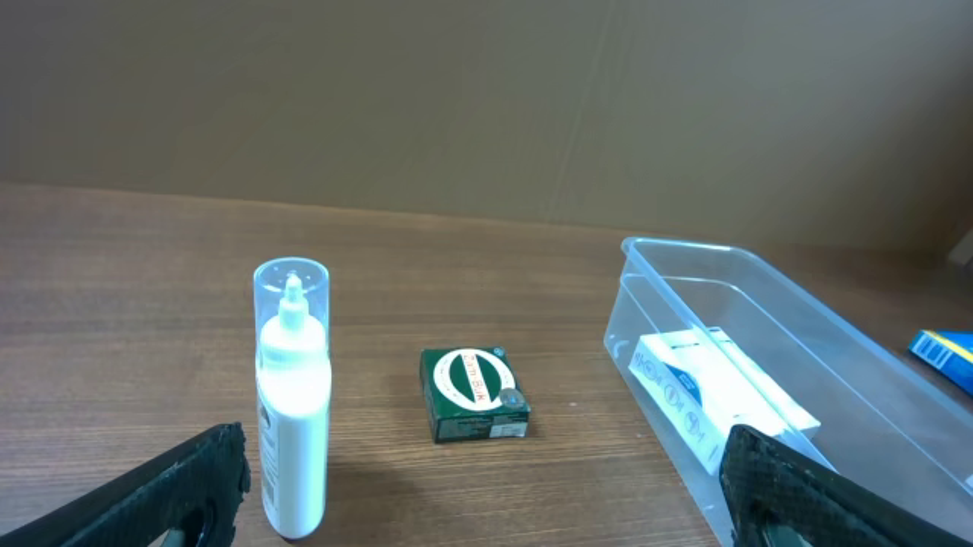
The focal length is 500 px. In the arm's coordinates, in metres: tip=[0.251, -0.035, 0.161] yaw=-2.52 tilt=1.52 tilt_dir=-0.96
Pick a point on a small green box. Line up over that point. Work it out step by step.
Small green box: pixel (478, 407)
Going straight down, the gripper lands: below the image
Error right in the image ≈ 0.010 m
Error up in the image ≈ 0.167 m
Image right, in the arm's axes = (cos(yaw), sin(yaw)) = (cos(-2.52), sin(-2.52)) = (-0.813, -0.582)
Image up, in the arm's axes = (-sin(yaw), cos(yaw)) = (0.582, -0.813)
Move = error right · image right + error up · image up = 0.010 · (-0.813, -0.582) + 0.167 · (0.582, -0.813) = (0.089, -0.142) m
Target = tip + move = (0.251, -0.035) + (0.089, -0.142) = (0.340, -0.177) m
Length of the move = √(0.089² + (-0.142)²) = 0.168 m
Lined up to begin with (within 0.02 m)? 0.168 ≥ 0.02, so no
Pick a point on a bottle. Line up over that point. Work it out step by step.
Bottle: pixel (289, 278)
Going straight down, the gripper lands: below the image
Error right in the image ≈ -0.078 m
Error up in the image ≈ 0.109 m
Image right, in the arm's axes = (cos(yaw), sin(yaw)) = (cos(-2.52), sin(-2.52)) = (-0.813, -0.582)
Image up, in the arm's axes = (-sin(yaw), cos(yaw)) = (0.582, -0.813)
Move = error right · image right + error up · image up = -0.078 · (-0.813, -0.582) + 0.109 · (0.582, -0.813) = (0.127, -0.043) m
Target = tip + move = (0.251, -0.035) + (0.127, -0.043) = (0.378, -0.078) m
Length of the move = √(0.127² + (-0.043)²) = 0.134 m
Lined up to begin with (within 0.02 m)? 0.134 ≥ 0.02, so no
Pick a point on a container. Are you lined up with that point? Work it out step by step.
Container: pixel (893, 438)
Going straight down, the gripper lands: below the image
Error right in the image ≈ 0.270 m
Error up in the image ≈ 0.152 m
Image right, in the arm's axes = (cos(yaw), sin(yaw)) = (cos(-2.52), sin(-2.52)) = (-0.813, -0.582)
Image up, in the arm's axes = (-sin(yaw), cos(yaw)) = (0.582, -0.813)
Move = error right · image right + error up · image up = 0.270 · (-0.813, -0.582) + 0.152 · (0.582, -0.813) = (-0.131, -0.281) m
Target = tip + move = (0.251, -0.035) + (-0.131, -0.281) = (0.120, -0.316) m
Length of the move = √((-0.131)² + (-0.281)²) = 0.310 m
Lined up (within 0.02 m)? 0.310 ≥ 0.02, so no
